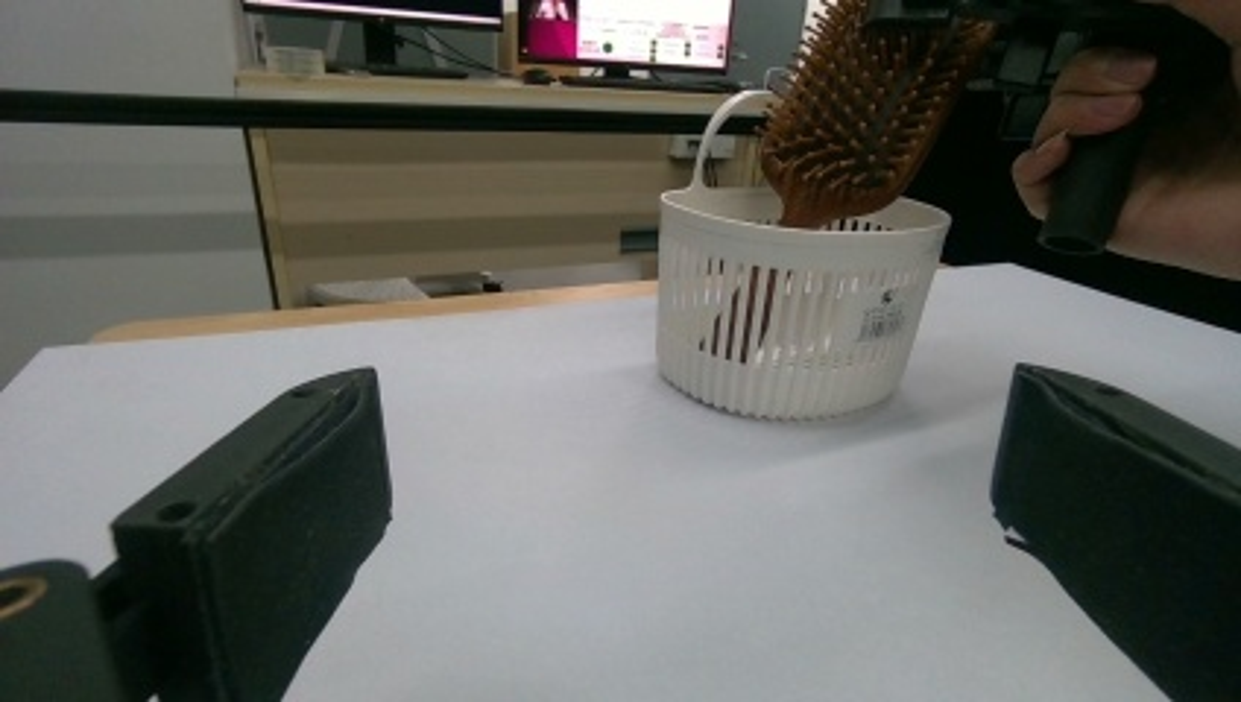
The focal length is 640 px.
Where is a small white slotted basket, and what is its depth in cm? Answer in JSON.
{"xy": [791, 302], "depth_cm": 29.9}
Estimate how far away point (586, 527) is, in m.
0.25
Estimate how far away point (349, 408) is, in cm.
8.0
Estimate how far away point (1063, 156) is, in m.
0.26
